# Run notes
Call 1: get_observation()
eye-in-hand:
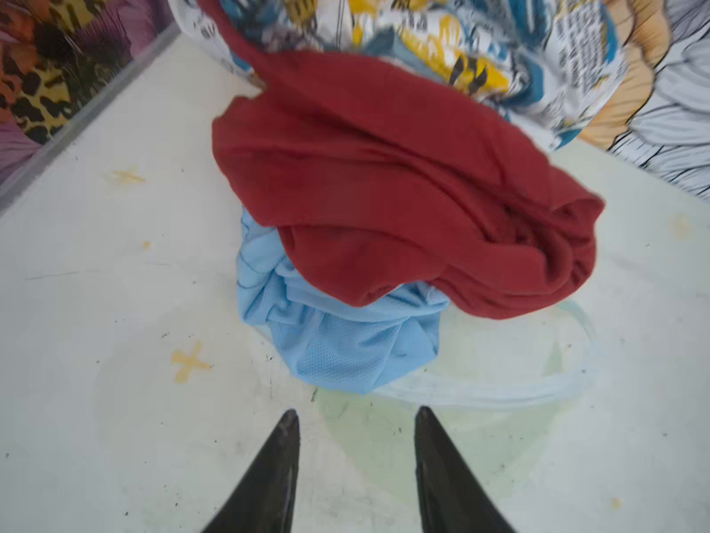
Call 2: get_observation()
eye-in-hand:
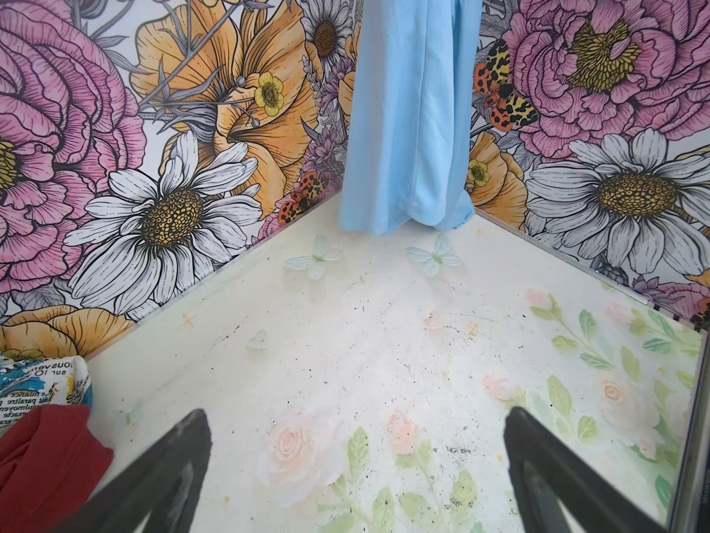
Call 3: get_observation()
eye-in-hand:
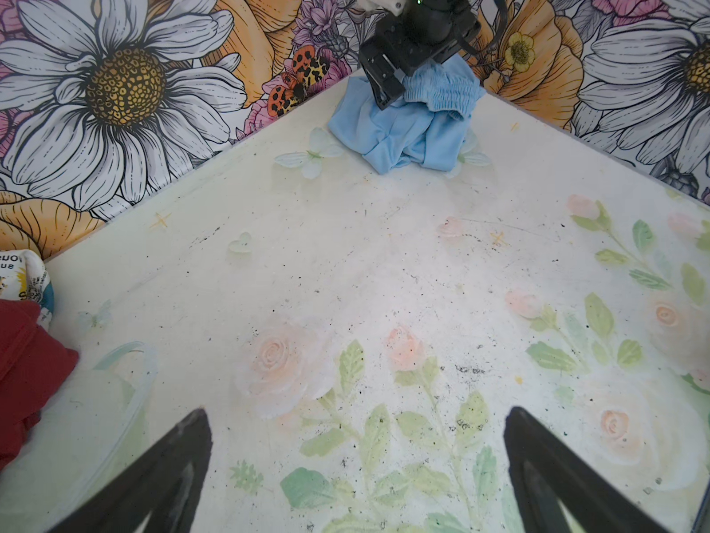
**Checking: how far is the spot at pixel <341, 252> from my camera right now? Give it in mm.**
413 mm from the camera.

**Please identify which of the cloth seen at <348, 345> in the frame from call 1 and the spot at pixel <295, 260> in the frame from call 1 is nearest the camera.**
Going with the spot at pixel <295, 260> in the frame from call 1.

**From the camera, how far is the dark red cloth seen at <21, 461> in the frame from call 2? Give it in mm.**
The depth is 308 mm.

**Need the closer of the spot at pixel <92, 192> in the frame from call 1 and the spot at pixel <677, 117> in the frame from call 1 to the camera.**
The spot at pixel <92, 192> in the frame from call 1 is the nearer one.

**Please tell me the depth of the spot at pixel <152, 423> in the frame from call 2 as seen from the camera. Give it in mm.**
431 mm.

